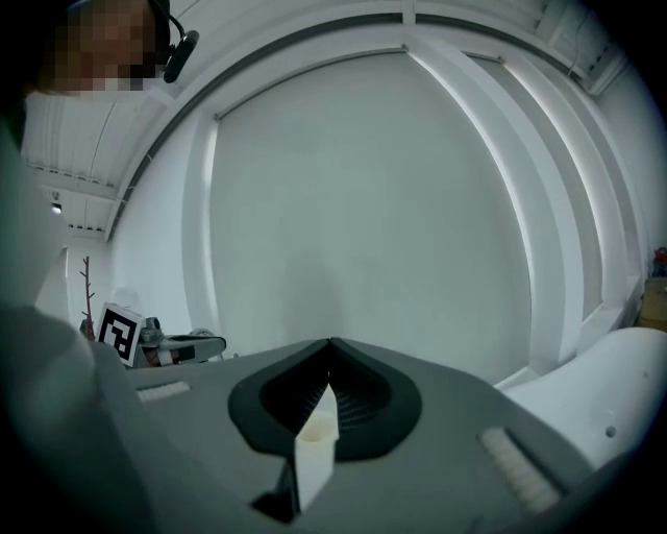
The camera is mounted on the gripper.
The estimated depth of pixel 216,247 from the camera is 81.6 centimetres.
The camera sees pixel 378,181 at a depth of 62.9 centimetres.
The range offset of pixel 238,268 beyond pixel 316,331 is 11.5 centimetres.
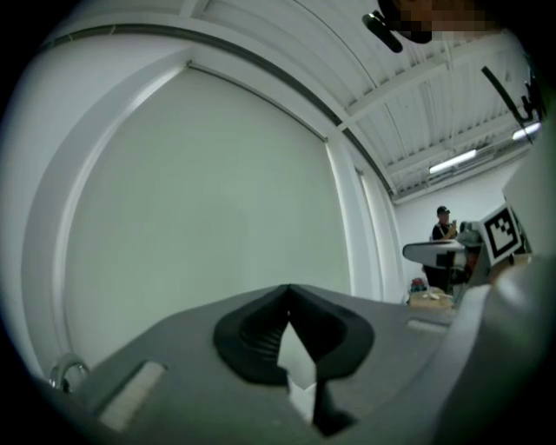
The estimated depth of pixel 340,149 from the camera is 144.5 centimetres.
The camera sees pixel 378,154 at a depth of 228.1 centimetres.
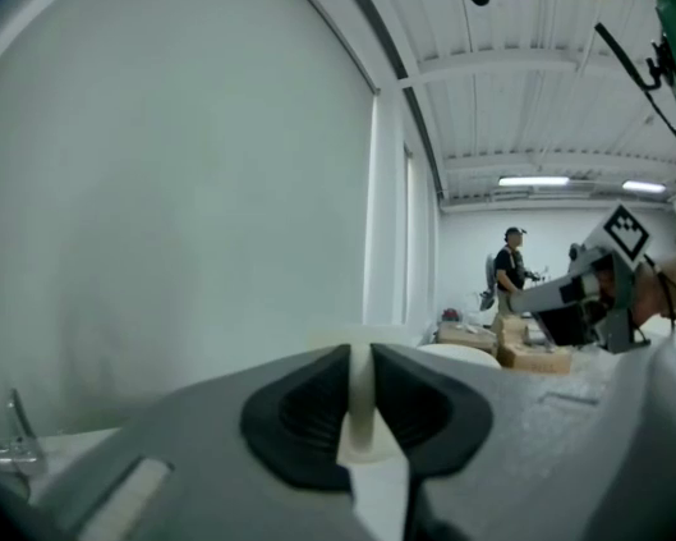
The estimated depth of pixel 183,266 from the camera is 41.2 centimetres.
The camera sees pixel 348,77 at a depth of 101.6 centimetres.
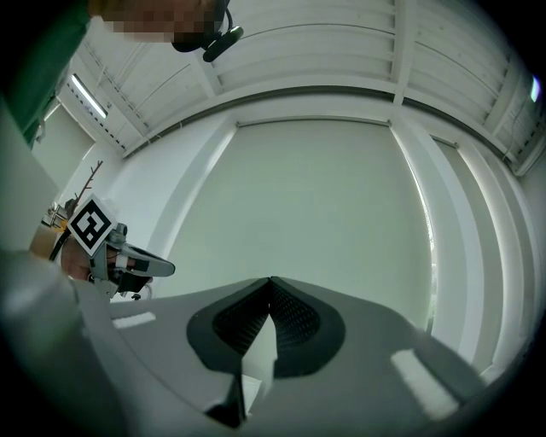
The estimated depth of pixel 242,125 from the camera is 146.0 centimetres.
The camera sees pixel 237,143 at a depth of 125.0 centimetres.
